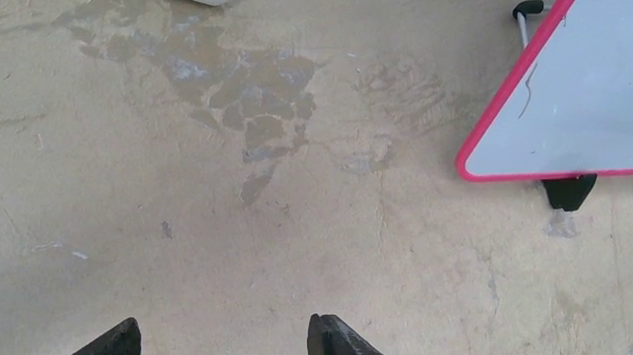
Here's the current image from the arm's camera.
Q: Work out how far the whiteboard at column 608, row 102 is from the camera's viewpoint. Measure in inches. Round it.
A: The camera is 11in from the whiteboard at column 608, row 102.
Q: To get my fingers lined up with the whiteboard at column 608, row 102, which way and how far do I move sideways? Measure in inches. Round it.
A: Estimate: 9in right.
